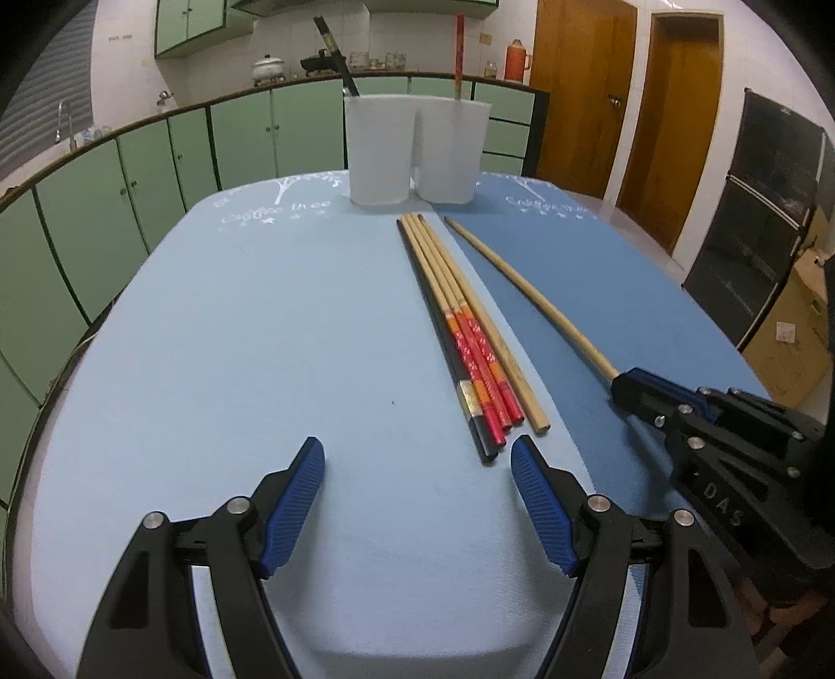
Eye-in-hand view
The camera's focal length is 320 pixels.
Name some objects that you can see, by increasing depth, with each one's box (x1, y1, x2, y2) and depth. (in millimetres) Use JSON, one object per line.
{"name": "red and wooden chopstick", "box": [398, 215, 506, 448], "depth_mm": 132}
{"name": "red and wooden chopstick", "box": [418, 214, 524, 426], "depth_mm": 141}
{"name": "red and wooden chopstick", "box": [403, 214, 512, 431], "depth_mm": 148}
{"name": "white plastic cup", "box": [344, 95, 418, 206], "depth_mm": 253}
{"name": "white plastic cup", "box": [414, 96, 491, 204], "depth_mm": 273}
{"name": "green cabinet", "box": [168, 109, 219, 210], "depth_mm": 1265}
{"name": "green cabinet", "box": [474, 83, 535, 125], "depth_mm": 1391}
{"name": "green cabinet", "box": [211, 91, 277, 190], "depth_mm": 1415}
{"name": "green cabinet", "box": [271, 80, 345, 176], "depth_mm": 1445}

